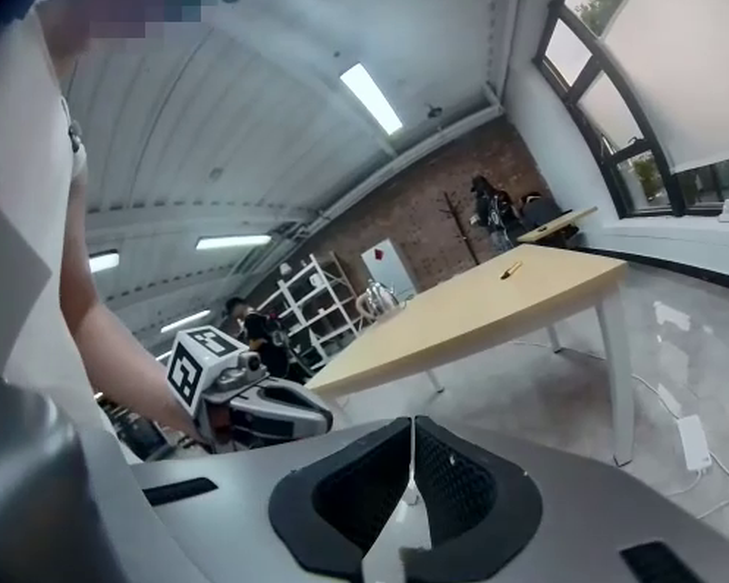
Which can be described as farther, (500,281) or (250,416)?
(500,281)

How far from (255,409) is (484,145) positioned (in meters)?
3.912

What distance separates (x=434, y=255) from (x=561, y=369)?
277.1 centimetres

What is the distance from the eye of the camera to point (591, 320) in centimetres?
104.6

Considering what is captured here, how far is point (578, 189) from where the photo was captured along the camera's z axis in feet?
5.841

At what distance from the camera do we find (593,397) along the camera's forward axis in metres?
0.600

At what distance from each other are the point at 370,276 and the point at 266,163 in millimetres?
2377

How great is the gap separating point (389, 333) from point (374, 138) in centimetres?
272.9

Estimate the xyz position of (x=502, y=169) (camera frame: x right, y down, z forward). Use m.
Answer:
(1.937, -1.888, 2.708)

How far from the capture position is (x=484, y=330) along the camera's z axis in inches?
16.15

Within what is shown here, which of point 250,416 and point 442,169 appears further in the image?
point 442,169

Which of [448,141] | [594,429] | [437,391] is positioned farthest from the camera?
[448,141]

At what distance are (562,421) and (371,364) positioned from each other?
0.901m

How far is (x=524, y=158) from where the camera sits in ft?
8.300

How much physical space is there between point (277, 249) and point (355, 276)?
1.547m

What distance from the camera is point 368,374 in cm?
57.2

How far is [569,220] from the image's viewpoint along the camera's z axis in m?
1.199

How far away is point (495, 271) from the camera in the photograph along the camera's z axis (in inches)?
33.49

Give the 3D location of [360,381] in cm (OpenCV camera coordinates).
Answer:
(-1.8, 25.1, 59.4)

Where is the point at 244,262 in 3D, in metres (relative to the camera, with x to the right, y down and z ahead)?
(-2.337, -0.575, 4.236)

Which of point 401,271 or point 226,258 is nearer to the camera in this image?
point 401,271

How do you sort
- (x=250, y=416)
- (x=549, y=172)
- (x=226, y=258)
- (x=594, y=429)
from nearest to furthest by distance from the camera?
1. (x=250, y=416)
2. (x=594, y=429)
3. (x=549, y=172)
4. (x=226, y=258)

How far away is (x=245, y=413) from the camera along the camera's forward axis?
19.3 centimetres
